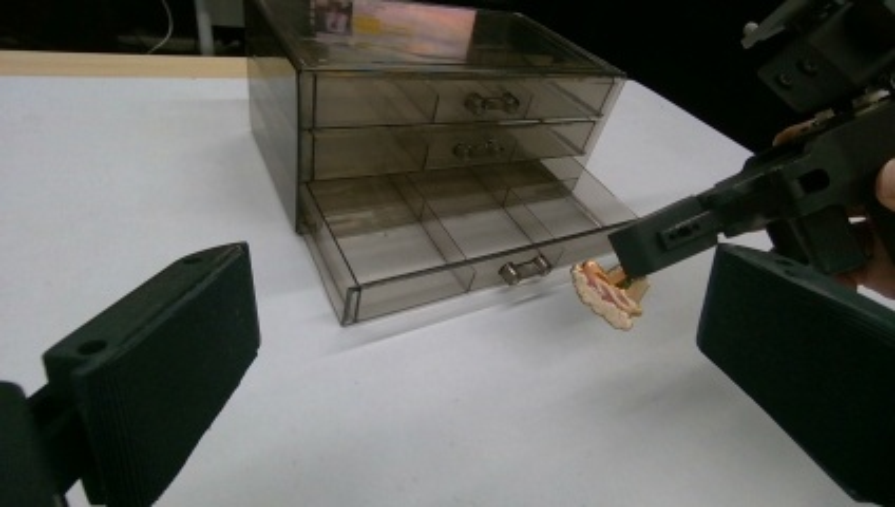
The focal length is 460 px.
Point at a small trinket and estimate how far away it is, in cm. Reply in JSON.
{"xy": [611, 292], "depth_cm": 21.0}
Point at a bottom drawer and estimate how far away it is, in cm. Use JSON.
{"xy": [423, 237], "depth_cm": 30.2}
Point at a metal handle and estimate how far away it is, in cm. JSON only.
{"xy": [535, 269], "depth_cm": 28.2}
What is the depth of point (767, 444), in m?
0.24
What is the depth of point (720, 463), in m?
0.23
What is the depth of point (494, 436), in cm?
21.1
